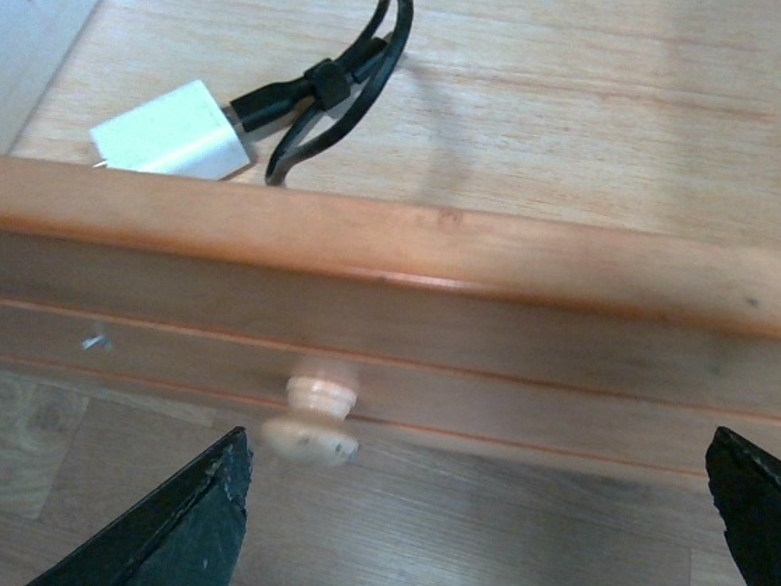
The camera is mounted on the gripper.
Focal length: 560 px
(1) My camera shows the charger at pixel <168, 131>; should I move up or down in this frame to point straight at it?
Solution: The answer is up.
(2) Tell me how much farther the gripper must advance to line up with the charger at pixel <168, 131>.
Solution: The charger at pixel <168, 131> is 136 millimetres ahead.
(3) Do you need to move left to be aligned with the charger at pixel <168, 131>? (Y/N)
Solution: Y
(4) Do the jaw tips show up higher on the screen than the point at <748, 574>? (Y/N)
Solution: Y.
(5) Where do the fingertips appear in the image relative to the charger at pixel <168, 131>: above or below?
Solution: In the image, the fingertips are below the charger at pixel <168, 131>.
